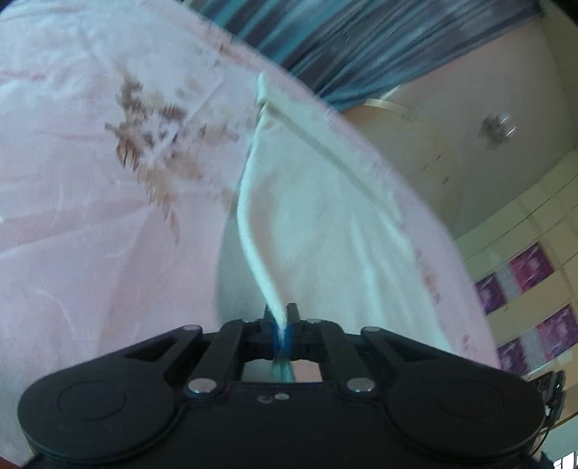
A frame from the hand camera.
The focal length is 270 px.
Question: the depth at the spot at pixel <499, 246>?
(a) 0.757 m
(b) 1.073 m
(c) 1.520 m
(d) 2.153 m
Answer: (d) 2.153 m

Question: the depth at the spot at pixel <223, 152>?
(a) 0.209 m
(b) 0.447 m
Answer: (a) 0.209 m

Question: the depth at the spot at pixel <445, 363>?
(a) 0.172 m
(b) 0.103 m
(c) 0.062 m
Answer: (c) 0.062 m

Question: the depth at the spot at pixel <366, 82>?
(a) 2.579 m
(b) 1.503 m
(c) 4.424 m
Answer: (b) 1.503 m

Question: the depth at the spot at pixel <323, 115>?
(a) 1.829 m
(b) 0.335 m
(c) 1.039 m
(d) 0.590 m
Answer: (d) 0.590 m

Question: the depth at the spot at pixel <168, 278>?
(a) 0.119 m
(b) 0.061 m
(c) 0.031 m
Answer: (a) 0.119 m

